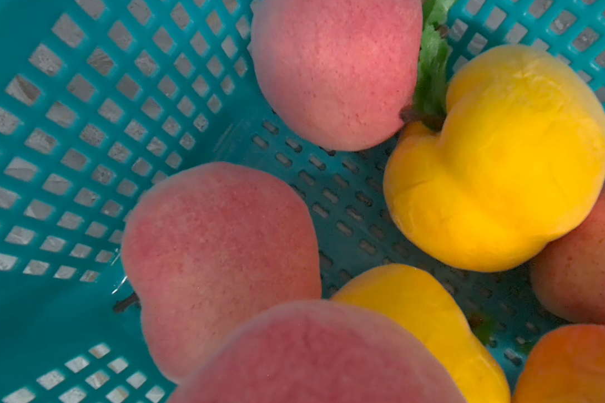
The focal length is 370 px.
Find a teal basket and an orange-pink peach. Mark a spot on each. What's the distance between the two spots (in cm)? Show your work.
Teal basket: pixel (60, 80), depth: about 11.7 cm
Orange-pink peach: pixel (220, 246), depth: about 11.8 cm
Offset in the image plane: about 7.0 cm
Depth offset = 11.8 - 11.7 = 0.1 cm
Total distance = sqrt(offset in the image plane^2 + depth offset^2) = sqrt(7.0^2 + 0.1^2) = 7.0 cm
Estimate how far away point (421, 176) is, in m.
0.136
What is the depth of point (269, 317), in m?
0.078
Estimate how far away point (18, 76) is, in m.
0.109
